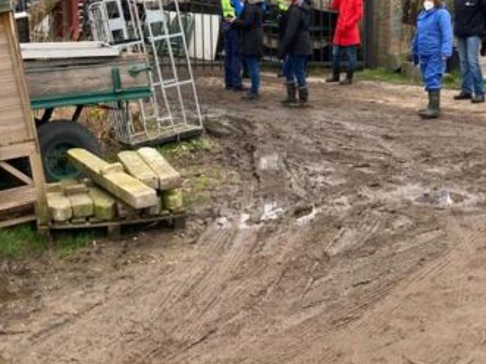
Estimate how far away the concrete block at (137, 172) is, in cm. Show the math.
Edge pixels: (122, 150), (154, 188)
Physical span: about 38.3 cm
Span in pixels = sqrt((154 - 122)^2 + (188 - 150)^2) = 50 px
Focal length: about 830 px
Distance = focal length * physical span / span in pixels = 830 * 38.3 / 50 = 635.8 cm
